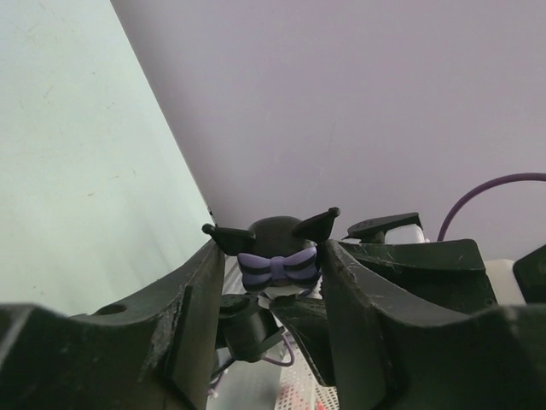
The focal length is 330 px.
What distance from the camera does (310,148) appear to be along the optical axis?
27.64 inches

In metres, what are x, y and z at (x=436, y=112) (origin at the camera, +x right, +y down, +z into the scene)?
(0.305, -0.181, 0.629)

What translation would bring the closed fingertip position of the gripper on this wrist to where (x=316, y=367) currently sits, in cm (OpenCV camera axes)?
(2.5, 7.1, 3.5)

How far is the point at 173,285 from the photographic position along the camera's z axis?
9.3 centimetres

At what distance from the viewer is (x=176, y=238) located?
0.576m

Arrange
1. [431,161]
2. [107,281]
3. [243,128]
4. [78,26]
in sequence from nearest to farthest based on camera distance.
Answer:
1. [107,281]
2. [78,26]
3. [431,161]
4. [243,128]

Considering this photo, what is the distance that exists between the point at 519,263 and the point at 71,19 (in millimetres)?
648

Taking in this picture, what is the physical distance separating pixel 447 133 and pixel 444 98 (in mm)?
66

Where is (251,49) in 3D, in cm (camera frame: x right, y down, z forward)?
(-5.0, -31.8, 66.7)

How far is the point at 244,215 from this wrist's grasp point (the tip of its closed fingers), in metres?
0.635

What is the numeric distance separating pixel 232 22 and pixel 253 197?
1.189 ft

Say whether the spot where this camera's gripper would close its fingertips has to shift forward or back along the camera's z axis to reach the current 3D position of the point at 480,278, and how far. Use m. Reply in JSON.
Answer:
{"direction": "forward", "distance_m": 0.041}

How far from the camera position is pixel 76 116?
457 mm

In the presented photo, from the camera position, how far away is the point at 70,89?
46.4 centimetres

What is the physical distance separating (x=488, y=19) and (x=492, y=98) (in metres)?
0.132

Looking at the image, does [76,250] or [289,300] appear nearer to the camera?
[289,300]

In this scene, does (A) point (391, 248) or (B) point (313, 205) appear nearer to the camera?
(A) point (391, 248)

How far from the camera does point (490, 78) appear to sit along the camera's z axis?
0.589 m

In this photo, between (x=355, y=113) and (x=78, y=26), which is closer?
(x=78, y=26)

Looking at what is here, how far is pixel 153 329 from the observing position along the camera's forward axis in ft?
0.206

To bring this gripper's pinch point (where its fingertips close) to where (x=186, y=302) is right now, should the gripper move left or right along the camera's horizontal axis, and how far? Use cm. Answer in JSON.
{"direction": "left", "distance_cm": 2.1}

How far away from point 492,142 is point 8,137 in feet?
2.466

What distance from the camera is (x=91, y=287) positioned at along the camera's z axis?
395mm

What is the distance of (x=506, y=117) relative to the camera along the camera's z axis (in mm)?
606

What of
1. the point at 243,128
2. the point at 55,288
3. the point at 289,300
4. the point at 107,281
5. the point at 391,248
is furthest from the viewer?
the point at 243,128

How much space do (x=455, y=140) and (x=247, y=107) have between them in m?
0.418

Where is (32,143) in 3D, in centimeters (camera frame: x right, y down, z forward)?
(-28.3, -7.5, 38.4)
